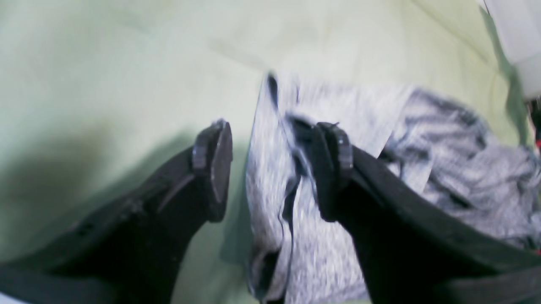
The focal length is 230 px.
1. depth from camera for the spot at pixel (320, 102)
It's 20.2 cm away.
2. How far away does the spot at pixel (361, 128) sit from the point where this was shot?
The camera is 21.3 cm from the spot at pixel (361, 128).
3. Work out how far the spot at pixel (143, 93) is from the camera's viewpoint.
Depth: 14.3 cm.
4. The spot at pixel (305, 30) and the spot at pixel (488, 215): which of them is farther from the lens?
The spot at pixel (488, 215) is deeper.
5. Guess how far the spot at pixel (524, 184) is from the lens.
Looks like 36.8 cm.
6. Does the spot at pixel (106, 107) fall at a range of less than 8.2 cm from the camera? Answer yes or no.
no
